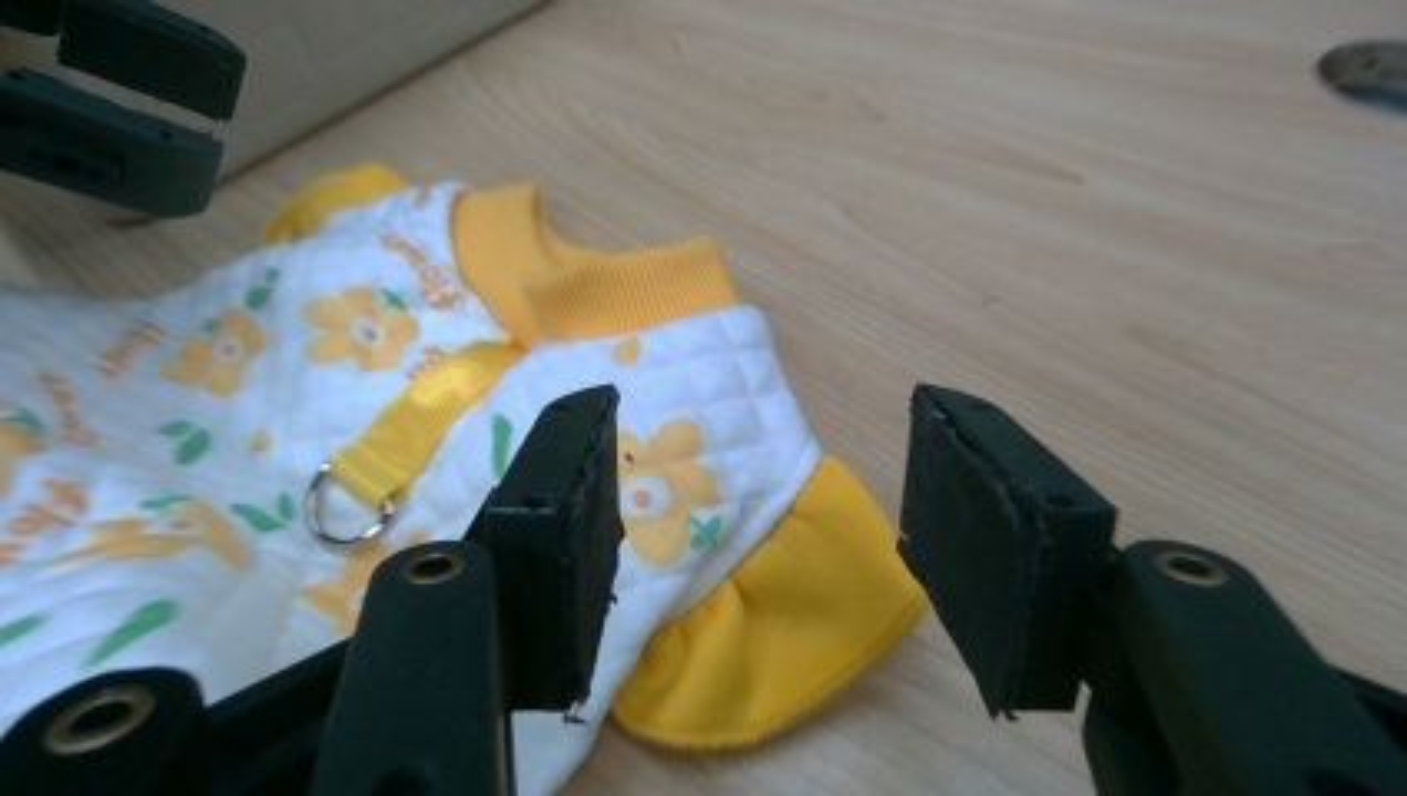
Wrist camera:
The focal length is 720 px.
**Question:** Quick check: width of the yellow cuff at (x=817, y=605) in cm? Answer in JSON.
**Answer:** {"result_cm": 2.8}

